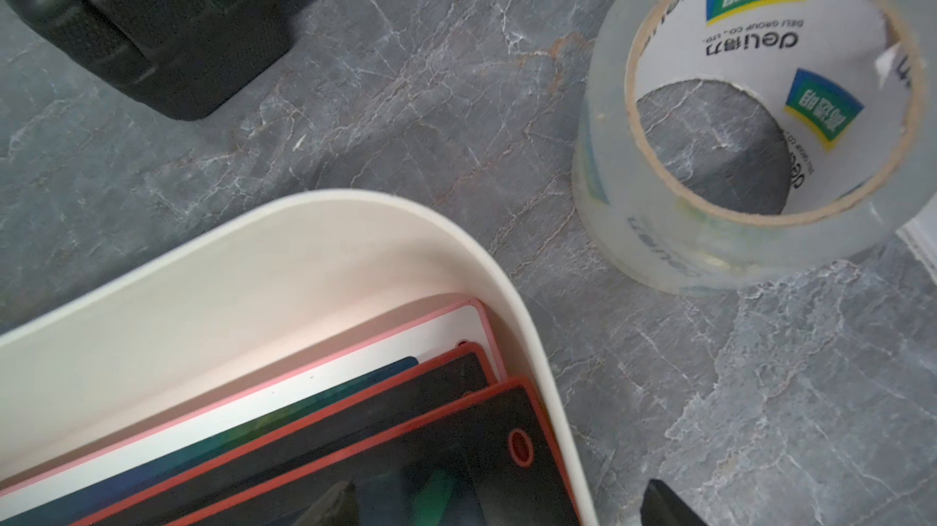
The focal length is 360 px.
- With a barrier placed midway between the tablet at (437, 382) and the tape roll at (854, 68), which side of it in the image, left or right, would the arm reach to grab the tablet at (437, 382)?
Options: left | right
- left
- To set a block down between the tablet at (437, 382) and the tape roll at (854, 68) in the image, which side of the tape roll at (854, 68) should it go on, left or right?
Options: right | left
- left
